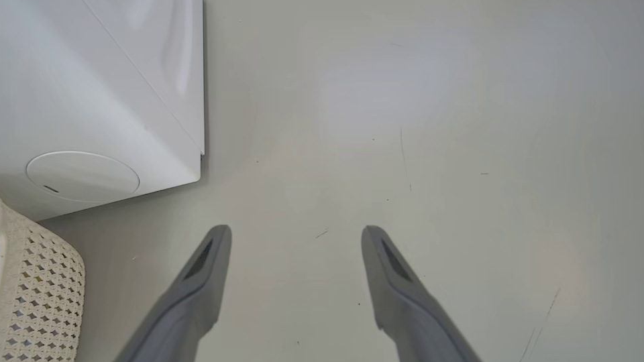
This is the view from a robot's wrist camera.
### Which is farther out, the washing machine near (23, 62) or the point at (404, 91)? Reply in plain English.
The point at (404, 91) sits farther back.

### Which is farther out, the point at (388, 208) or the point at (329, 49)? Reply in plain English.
The point at (329, 49) sits farther back.

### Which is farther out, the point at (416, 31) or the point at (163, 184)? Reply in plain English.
The point at (416, 31) sits farther back.

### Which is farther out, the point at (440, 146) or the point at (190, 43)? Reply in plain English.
The point at (190, 43) sits farther back.

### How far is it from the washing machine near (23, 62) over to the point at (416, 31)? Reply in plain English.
Close to 423mm.

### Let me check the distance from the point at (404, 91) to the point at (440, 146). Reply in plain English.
That's roughly 84mm.

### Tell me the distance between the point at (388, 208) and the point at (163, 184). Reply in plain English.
roughly 249mm

